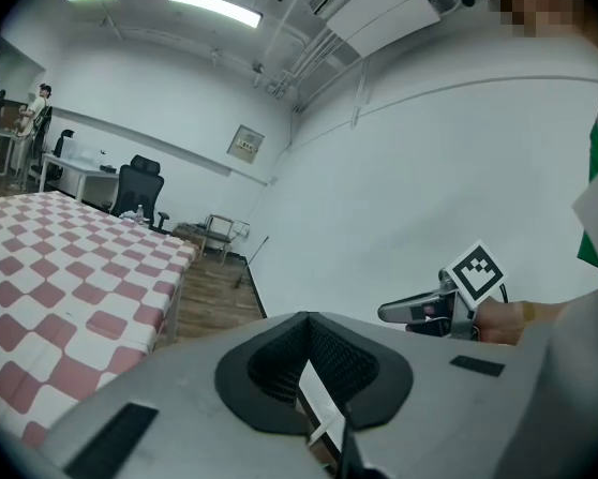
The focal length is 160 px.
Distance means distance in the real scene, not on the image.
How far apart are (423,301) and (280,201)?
2.079 meters

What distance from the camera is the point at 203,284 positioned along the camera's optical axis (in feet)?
5.561

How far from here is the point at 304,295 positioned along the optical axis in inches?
45.32

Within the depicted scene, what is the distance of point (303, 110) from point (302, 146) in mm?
1123

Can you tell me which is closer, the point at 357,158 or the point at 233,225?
the point at 357,158

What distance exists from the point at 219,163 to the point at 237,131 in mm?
624

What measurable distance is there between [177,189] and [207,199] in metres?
0.519

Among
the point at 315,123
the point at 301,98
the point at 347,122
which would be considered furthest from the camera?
the point at 301,98

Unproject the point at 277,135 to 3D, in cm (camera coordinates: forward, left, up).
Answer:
(258.3, 40.6, 185.9)

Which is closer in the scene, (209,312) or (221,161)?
(209,312)

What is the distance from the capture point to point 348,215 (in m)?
1.009

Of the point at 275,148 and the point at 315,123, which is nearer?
the point at 315,123

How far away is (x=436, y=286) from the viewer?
48.6cm

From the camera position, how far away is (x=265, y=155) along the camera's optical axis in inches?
103.00

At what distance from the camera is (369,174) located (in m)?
0.944

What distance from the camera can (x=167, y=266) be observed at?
1.646 feet

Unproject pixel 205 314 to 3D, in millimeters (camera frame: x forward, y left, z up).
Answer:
(1285, 844, -678)

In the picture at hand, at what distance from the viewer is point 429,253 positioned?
0.544 metres

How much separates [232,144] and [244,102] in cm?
78.9

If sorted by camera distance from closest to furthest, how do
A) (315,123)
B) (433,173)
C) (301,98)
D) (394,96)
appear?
(433,173) → (394,96) → (315,123) → (301,98)

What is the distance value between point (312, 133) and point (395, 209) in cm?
181.2

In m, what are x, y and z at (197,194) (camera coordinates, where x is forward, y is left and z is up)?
(2.354, 1.652, 0.721)

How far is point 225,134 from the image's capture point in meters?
2.240
